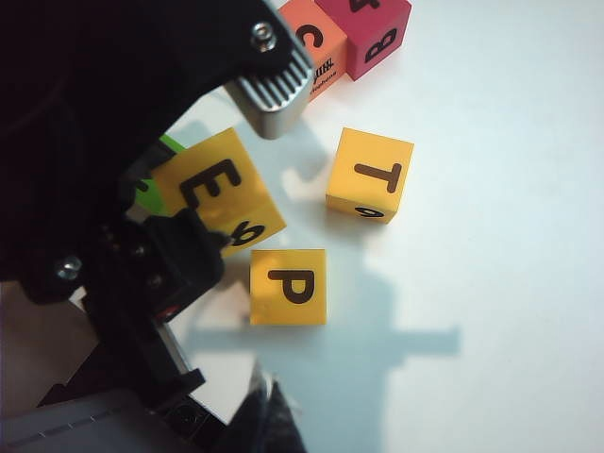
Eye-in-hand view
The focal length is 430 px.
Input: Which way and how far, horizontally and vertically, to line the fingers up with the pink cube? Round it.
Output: Right: 2 inches, up: 2 inches
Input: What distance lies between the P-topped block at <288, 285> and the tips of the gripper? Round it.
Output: 7 inches
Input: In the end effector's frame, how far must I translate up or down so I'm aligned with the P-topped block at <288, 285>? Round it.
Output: Down: 4 inches
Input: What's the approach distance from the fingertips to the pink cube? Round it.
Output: 11 inches
